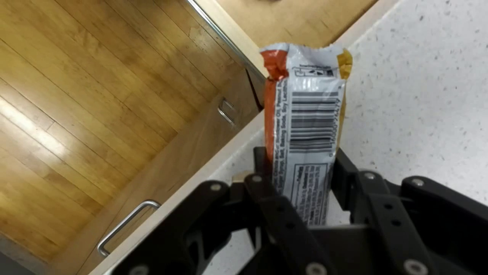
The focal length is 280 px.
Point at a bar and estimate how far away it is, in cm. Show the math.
Pixel: (314, 115)
Endpoints: (264, 132), (338, 136)
Apparent size = sqrt((338 - 264)**2 + (136 - 132)**2) = 74 px
Actual size ~ 3.8 cm
Distance = focal length * actual size / apparent size = 280 * 3.8 / 74 = 14.4 cm
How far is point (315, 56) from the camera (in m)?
0.136
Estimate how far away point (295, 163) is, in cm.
14.5
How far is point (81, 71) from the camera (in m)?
0.997
